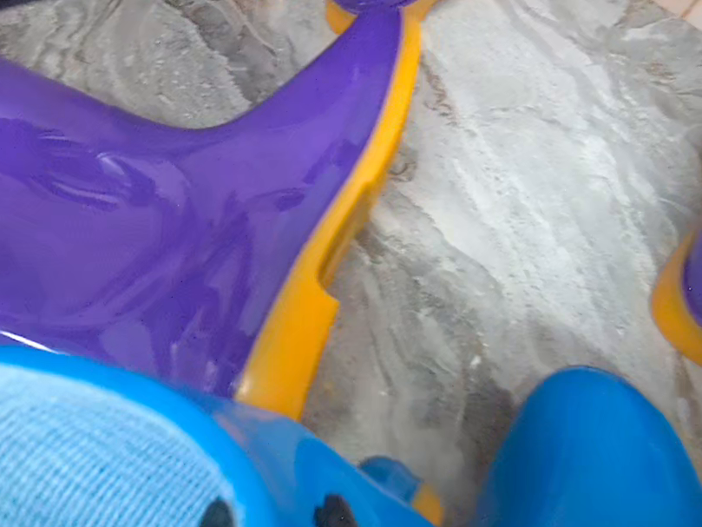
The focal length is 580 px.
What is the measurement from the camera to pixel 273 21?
0.417 meters

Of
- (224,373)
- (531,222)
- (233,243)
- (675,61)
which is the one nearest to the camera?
(224,373)

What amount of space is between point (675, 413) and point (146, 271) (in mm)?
280

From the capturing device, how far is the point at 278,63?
0.398m

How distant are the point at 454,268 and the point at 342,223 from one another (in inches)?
4.00

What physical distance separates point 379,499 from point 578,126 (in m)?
0.357

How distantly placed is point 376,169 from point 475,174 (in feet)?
0.412

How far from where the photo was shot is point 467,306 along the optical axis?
340 mm

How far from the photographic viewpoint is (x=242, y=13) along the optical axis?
41.6cm

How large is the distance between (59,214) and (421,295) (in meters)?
0.199

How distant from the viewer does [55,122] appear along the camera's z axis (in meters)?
0.300

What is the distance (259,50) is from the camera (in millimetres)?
401

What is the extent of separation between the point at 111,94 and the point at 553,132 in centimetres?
30.0

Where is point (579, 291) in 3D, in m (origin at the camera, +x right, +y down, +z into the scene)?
(0.129, 0.013, 0.358)

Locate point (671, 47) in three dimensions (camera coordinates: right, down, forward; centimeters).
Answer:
(24.6, -16.0, 47.3)

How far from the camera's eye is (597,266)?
368 millimetres

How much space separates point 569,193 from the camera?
1.279 ft

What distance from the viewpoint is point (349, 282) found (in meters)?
0.333

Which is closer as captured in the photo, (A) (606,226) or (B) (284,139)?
(B) (284,139)

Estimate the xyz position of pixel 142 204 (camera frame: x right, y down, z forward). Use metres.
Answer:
(-0.107, -0.029, 0.286)

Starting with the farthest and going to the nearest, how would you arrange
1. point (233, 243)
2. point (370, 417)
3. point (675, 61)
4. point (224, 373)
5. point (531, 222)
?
1. point (675, 61)
2. point (531, 222)
3. point (370, 417)
4. point (233, 243)
5. point (224, 373)

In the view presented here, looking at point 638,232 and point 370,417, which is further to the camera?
point 638,232

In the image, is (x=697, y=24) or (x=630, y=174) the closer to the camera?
(x=630, y=174)
